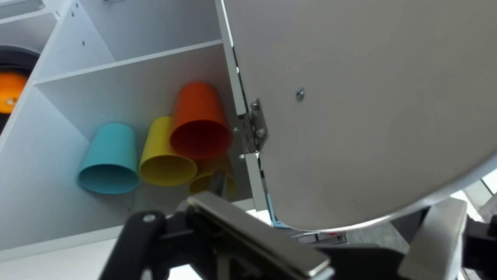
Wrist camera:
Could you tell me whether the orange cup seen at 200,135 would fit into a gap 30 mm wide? no
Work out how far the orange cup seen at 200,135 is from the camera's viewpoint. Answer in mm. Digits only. 399
